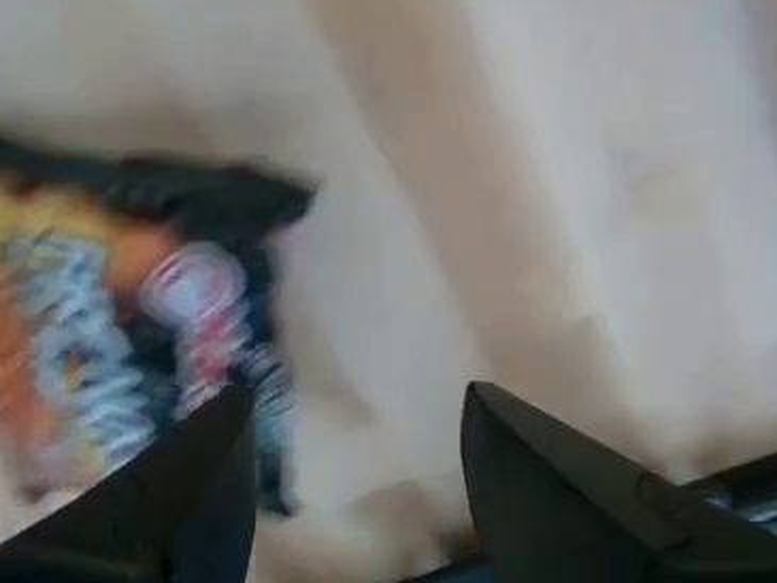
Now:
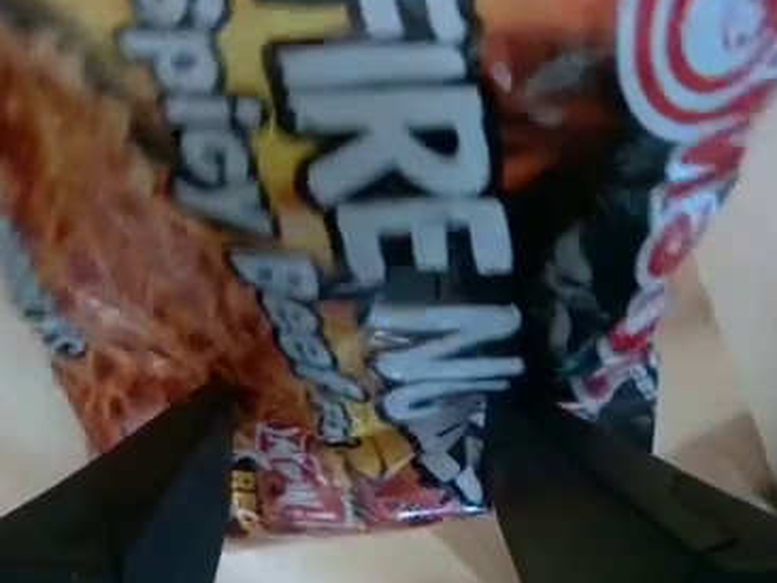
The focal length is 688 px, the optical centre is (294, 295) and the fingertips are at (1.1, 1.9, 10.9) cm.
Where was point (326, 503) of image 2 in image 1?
[80, 475]
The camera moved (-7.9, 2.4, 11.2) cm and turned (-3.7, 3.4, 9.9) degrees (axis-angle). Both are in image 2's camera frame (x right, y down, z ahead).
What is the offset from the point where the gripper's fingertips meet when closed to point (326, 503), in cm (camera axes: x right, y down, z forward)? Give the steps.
Match in image 1: (80, 475)
Lens distortion: small
With the camera's turn undone = (80, 475) rotated by (3.7, -3.4, -9.9) degrees = (69, 469)
Parallax in x = 69 - 326 = -257 px
Pixels from centre = 69 - 294 = -225 px
Depth = (focal length · move right - pixels from centre · move ahead) / parallax = (688 · (-7.9) - (-225) · 11.2) / (-257) = (-5435.2 - (-2520)) / (-257) = -2915.2 / (-257) = 11.3 cm
Right of the camera = (x - centre x) · depth / focal length = (326 - 294) · 11.3 / 688 = 0.5 cm
Down from the camera = (y - centre y) · depth / focal length = (503 - 295) · 11.3 / 688 = 3.4 cm
From the fingertips = (right, down, depth) - fingertips = (0.5, 3.4, 11.3) - (1.1, 1.9, 10.9) = (-0.6, 1.5, 0.4) cm
Between the fingers? maybe
